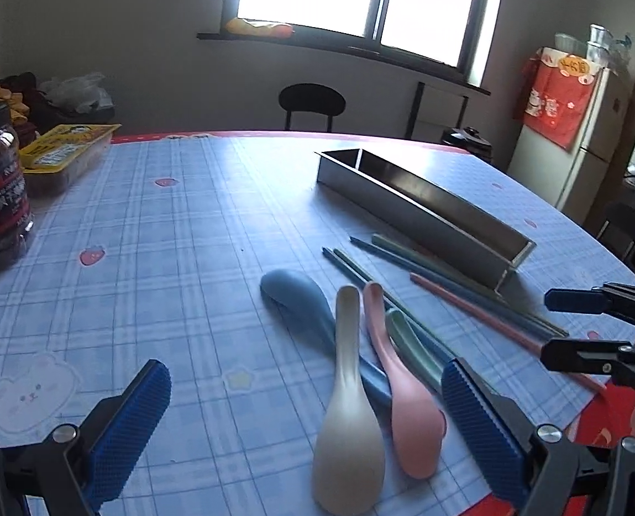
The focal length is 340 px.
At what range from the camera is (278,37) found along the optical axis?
110.6cm

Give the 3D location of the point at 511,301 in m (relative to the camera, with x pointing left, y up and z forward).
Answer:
(-0.193, -0.042, 0.297)

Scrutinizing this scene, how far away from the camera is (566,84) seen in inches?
53.04

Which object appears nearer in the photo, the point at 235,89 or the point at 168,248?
the point at 168,248

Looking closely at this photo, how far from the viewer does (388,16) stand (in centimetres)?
133.5

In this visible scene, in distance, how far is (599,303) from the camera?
19.4cm

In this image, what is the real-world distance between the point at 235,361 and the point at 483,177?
0.654m

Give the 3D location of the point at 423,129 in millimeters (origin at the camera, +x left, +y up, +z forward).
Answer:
(-558, 675, 1643)

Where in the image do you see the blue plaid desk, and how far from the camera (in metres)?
[130, 269], 0.248 metres

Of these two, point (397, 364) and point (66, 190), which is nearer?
point (397, 364)

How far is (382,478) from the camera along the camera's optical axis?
14.1 cm

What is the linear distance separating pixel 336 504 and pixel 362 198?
33.3 cm

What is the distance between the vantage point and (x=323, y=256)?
311mm

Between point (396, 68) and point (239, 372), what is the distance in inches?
62.52

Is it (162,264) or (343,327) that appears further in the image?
(162,264)

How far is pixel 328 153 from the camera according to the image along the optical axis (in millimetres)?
443

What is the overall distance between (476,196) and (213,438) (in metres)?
0.544

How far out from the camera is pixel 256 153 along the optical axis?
20.01 inches
